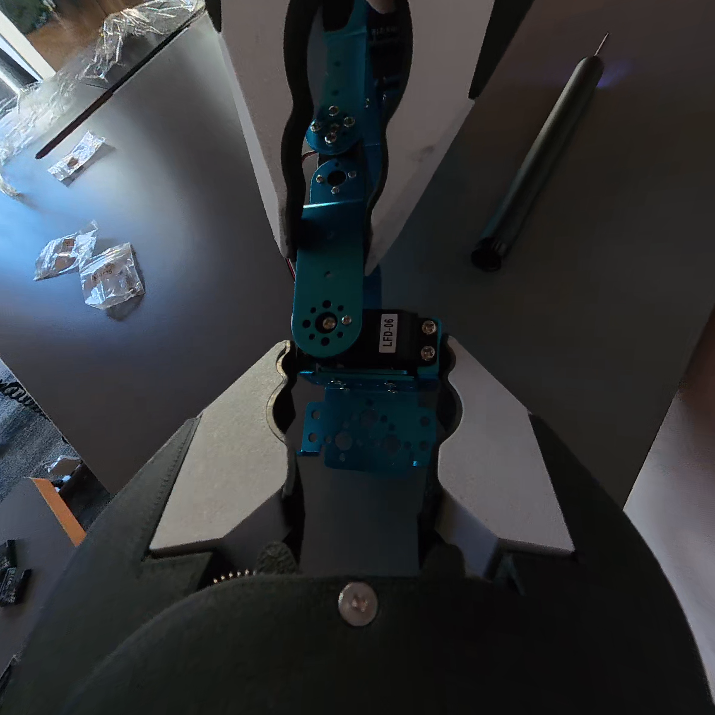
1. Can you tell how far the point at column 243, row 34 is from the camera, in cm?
9.7
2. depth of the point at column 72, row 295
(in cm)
26.5
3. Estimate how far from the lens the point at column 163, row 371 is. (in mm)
208
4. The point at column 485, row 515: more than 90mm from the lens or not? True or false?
False.
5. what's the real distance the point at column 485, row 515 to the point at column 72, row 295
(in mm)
324
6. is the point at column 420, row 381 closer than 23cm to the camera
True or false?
True.
